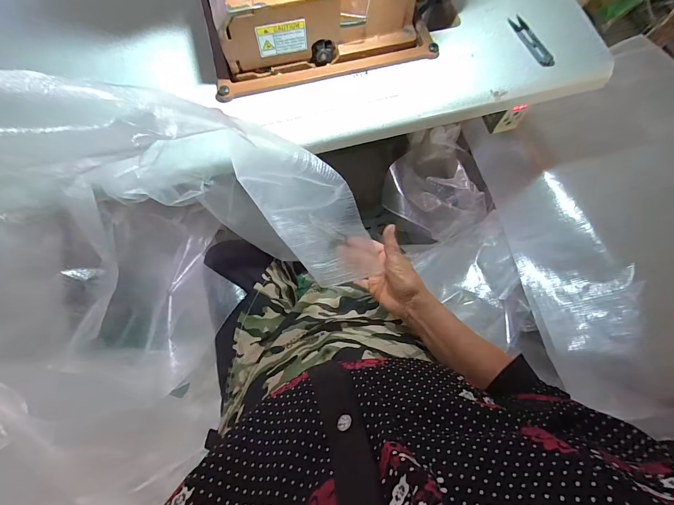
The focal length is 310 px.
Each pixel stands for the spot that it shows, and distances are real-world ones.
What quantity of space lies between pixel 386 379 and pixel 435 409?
5.0cm

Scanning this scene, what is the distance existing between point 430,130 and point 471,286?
51.9 centimetres

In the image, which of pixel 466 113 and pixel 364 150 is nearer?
pixel 466 113

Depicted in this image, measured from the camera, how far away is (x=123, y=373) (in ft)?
1.547

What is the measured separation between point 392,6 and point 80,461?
732 mm

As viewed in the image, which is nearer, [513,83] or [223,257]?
[513,83]

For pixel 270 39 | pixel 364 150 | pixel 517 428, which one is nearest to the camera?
pixel 517 428

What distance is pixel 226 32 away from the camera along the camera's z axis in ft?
1.249

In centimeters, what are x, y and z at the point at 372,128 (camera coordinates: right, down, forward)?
(5.2, -17.6, 44.3)

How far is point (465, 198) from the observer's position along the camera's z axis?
2.914 ft

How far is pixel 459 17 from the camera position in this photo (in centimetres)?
49.3

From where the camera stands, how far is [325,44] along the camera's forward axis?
0.434m

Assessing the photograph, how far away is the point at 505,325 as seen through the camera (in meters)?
0.783

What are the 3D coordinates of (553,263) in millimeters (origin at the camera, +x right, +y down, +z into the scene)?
(459, 24, 642)

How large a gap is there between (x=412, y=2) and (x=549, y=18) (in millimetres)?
243

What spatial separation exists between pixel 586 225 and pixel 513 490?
2.008ft

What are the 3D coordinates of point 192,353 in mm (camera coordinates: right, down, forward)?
(-352, 247, 758)

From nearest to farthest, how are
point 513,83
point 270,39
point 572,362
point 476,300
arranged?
point 270,39 < point 513,83 < point 572,362 < point 476,300

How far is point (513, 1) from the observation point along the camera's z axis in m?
0.505

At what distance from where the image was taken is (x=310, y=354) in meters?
0.398

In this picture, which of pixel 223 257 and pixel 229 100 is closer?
pixel 229 100

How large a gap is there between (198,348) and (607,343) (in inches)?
33.92

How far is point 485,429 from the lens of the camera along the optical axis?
234 mm
